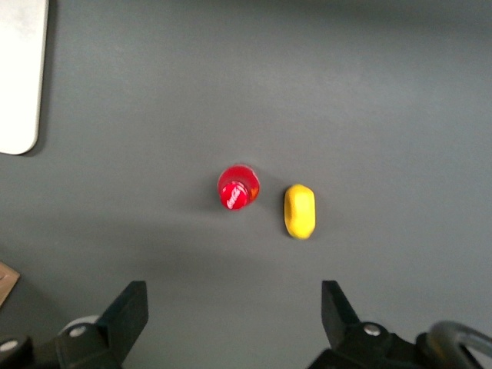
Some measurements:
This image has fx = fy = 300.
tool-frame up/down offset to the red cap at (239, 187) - up 32 millimeters
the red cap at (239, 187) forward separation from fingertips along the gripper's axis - 142 millimeters
